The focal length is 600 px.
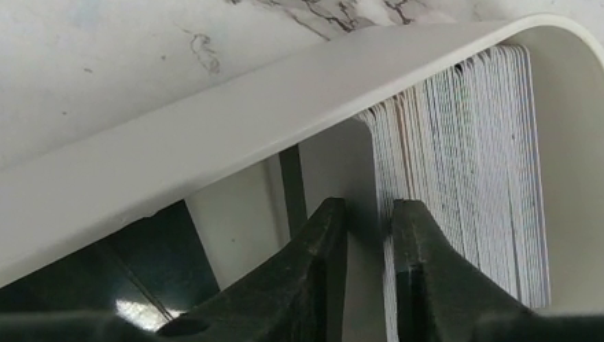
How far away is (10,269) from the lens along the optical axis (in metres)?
0.098

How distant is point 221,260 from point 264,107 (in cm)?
6.5

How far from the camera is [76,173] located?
0.136 meters

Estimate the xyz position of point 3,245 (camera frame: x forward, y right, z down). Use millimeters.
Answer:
(106, -48, 12)

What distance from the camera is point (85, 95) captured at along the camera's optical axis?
17.0 cm

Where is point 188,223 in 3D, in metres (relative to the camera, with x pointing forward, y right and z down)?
(0.179, -0.032, 0.015)

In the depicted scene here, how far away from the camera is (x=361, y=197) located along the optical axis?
0.453ft

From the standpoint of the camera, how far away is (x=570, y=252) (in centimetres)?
17.5

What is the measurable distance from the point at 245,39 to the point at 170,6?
0.92 inches

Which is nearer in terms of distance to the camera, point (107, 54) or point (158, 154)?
point (158, 154)

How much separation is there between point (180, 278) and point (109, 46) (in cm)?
6.8

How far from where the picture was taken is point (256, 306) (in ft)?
0.275

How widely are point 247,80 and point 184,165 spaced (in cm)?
6.7

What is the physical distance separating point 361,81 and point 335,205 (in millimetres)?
28

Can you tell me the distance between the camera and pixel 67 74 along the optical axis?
0.167 metres

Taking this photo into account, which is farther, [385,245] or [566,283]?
[566,283]

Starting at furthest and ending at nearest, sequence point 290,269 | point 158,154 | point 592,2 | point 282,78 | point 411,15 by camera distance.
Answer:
1. point 592,2
2. point 411,15
3. point 282,78
4. point 158,154
5. point 290,269

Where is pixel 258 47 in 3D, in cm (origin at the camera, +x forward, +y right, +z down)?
(18.8, -1.3, -3.9)

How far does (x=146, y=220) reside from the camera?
0.173 metres

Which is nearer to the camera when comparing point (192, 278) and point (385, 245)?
point (385, 245)

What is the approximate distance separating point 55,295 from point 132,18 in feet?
0.251

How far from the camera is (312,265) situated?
9.9 centimetres

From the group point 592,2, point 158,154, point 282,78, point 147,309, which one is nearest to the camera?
point 158,154
